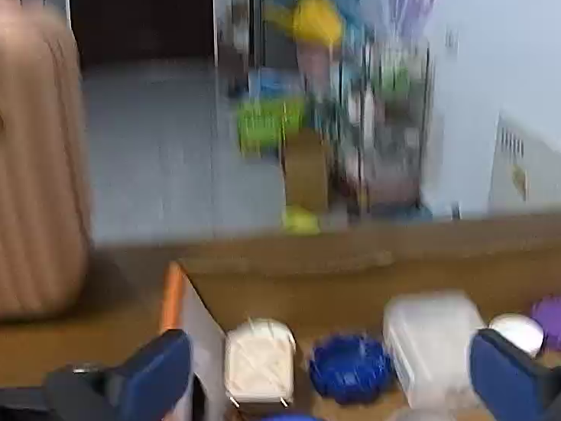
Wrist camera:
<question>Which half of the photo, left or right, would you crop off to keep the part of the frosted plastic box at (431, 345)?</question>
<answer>Left</answer>
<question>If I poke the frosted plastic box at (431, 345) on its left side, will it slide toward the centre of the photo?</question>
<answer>No</answer>
